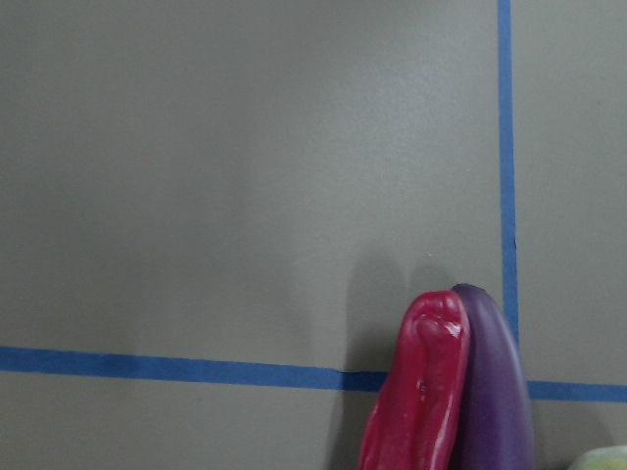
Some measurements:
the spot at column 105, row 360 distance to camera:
20.1 cm
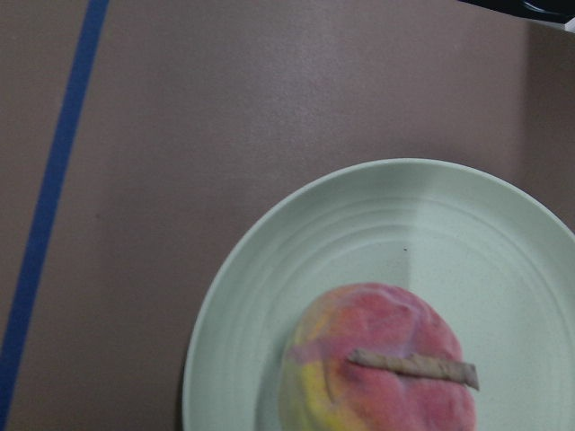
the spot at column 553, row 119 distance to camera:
26.1 cm
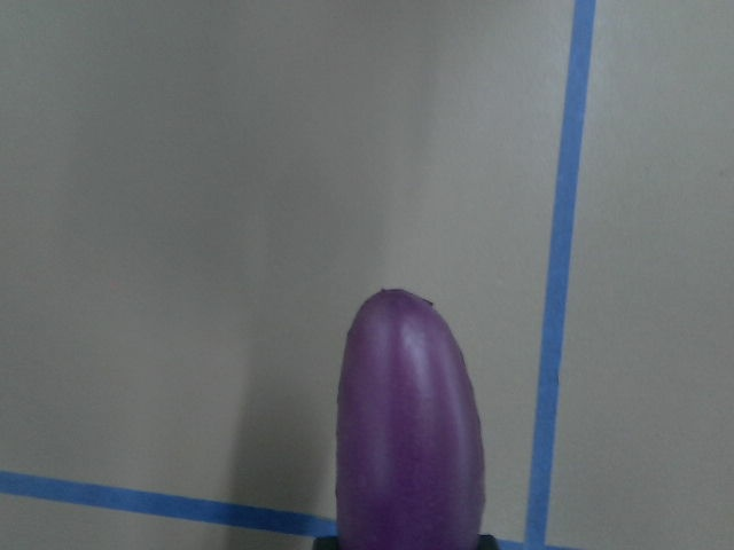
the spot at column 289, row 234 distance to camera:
24.3 cm
